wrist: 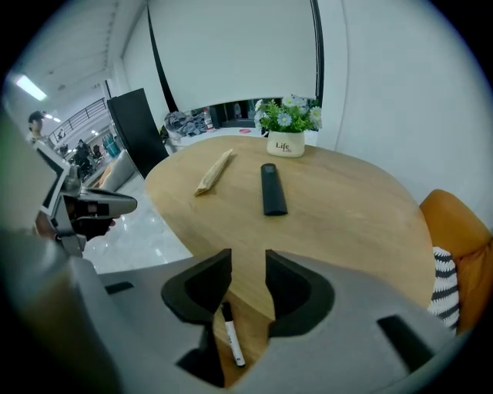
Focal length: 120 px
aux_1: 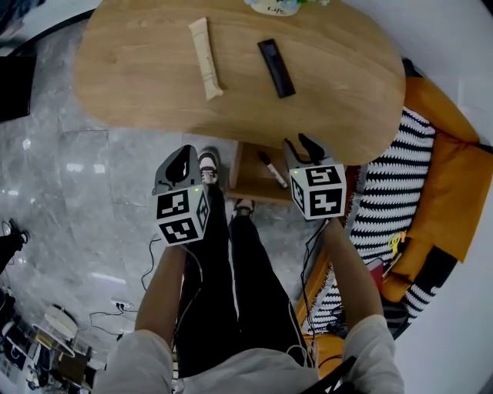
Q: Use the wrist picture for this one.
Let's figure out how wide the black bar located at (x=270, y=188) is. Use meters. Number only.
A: 0.04
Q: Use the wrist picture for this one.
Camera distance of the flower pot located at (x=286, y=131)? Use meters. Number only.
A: 0.30
